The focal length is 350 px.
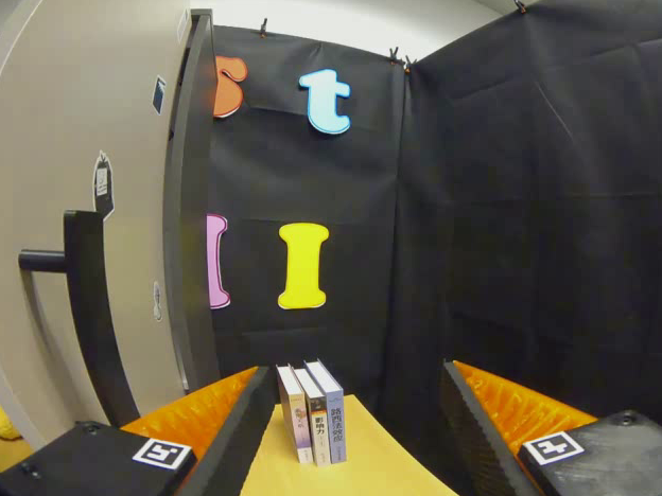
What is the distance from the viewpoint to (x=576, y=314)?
335mm

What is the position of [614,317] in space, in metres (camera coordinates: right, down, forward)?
(0.325, 0.104, 0.285)

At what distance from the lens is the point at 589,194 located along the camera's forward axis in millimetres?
319

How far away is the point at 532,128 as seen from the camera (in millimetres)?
392

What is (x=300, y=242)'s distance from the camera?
651mm

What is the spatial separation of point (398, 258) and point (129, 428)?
2.223 feet

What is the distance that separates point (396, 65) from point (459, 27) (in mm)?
550

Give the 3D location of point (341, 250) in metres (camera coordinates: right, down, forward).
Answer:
(0.020, 0.006, 0.689)

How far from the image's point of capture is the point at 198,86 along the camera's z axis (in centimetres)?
23.3

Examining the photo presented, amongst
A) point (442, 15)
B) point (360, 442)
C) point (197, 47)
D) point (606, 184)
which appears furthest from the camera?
point (442, 15)

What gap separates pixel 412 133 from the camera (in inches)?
27.25

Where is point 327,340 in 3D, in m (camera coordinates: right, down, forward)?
(-0.010, 0.223, 0.693)

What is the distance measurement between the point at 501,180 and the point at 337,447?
1.556ft

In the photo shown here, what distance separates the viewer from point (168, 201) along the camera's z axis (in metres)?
0.21

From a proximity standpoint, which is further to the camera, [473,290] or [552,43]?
[473,290]

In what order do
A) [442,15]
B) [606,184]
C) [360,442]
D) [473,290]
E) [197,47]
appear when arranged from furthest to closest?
1. [442,15]
2. [473,290]
3. [360,442]
4. [606,184]
5. [197,47]

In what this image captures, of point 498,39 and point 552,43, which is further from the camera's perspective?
point 498,39

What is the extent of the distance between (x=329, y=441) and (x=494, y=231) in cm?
40.5

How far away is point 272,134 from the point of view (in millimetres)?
605

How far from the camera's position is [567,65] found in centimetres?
30.9

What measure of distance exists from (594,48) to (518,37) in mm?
150

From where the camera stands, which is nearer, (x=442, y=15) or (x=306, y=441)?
(x=306, y=441)

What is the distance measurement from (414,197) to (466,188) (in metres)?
0.15
